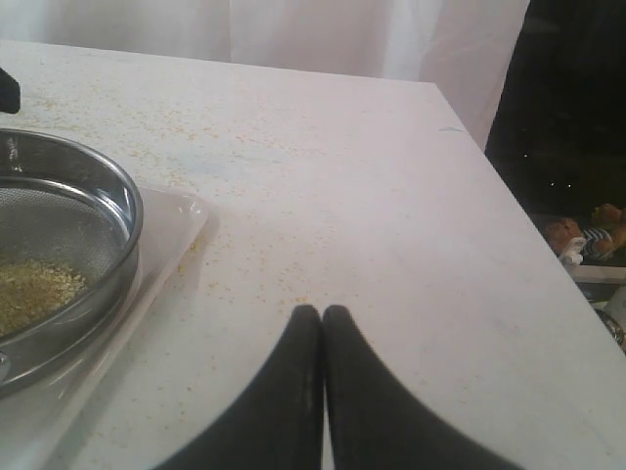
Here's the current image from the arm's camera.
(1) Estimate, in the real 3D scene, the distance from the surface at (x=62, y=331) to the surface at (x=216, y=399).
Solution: 8.9 cm
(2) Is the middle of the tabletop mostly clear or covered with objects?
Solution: Mostly clear
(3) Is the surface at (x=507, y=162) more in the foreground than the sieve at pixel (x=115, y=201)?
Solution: no
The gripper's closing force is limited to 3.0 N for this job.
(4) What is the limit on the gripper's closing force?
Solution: 3.0 N
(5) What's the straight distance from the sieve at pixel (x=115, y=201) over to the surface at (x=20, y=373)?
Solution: 15.4 cm
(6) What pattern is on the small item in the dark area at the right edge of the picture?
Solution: Part of it has dark and light stripes.
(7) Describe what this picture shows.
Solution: A metal strainer holding some golden-brown grains sits at the left of a pale tabletop scattered with crumbs, with a dark gripper tip at the bottom and a dark area with small items on the right.
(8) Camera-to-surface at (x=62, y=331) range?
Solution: 25.0 cm
